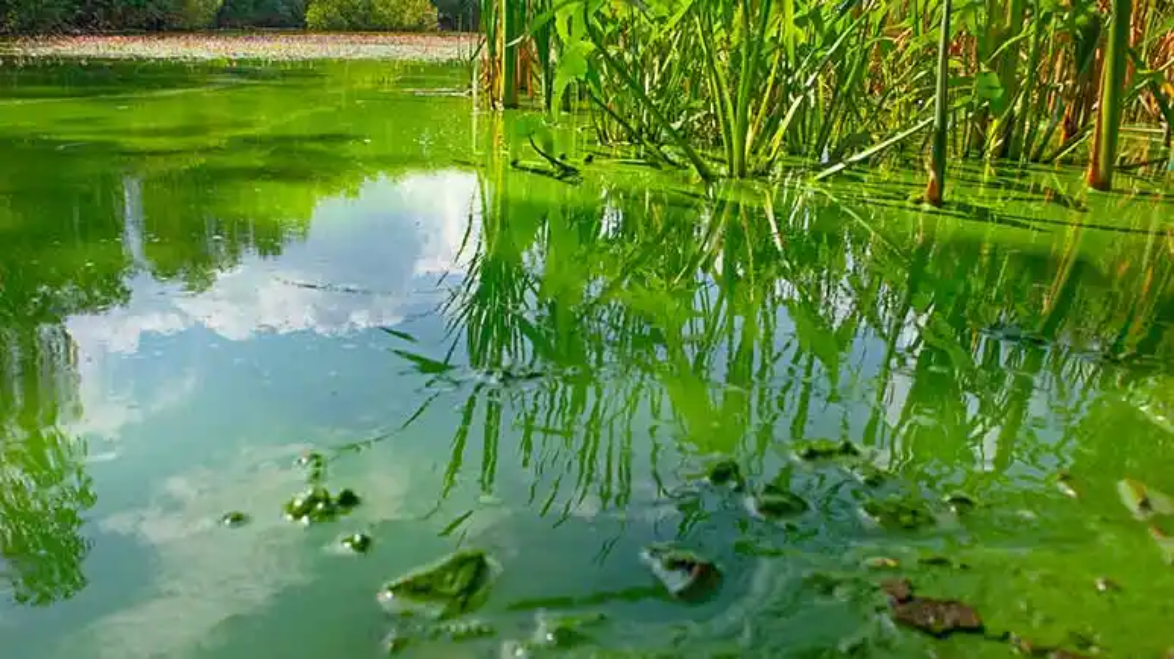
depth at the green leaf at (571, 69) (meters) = 2.61
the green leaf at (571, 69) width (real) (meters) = 0.06
